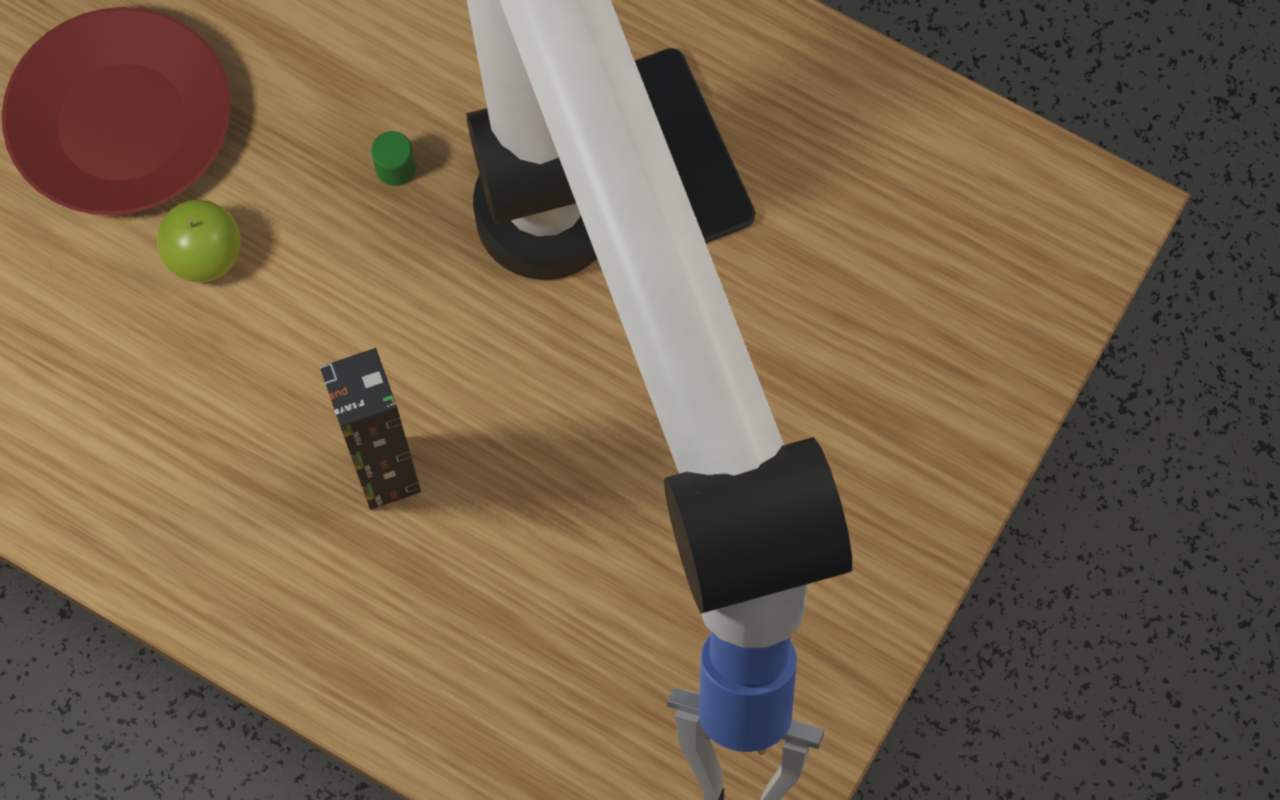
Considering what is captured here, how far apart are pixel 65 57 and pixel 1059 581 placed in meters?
1.063

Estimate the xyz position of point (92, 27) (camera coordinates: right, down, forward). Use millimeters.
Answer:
(-409, -278, 1911)

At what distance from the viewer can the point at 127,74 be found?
1.916 metres

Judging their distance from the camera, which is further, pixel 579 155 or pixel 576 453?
pixel 576 453

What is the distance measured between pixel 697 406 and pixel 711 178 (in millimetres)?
505

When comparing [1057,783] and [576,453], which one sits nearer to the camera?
[576,453]

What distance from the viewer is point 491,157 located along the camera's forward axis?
5.692 feet

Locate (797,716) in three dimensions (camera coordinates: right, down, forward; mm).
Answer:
(109, 218, 1764)

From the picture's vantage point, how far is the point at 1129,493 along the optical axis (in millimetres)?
2453

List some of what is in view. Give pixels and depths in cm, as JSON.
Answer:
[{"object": "cylinder", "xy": [393, 158], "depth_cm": 186.1}, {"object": "box", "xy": [371, 427], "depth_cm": 165.3}]

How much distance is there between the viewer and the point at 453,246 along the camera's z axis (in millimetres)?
1876

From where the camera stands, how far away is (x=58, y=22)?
1.934 meters

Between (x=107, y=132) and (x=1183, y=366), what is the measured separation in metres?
1.112

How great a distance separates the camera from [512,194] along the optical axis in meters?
1.745

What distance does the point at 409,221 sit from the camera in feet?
6.174

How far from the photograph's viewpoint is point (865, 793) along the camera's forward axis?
236.0cm

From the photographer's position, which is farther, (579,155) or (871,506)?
(871,506)

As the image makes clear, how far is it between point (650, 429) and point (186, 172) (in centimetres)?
39.1
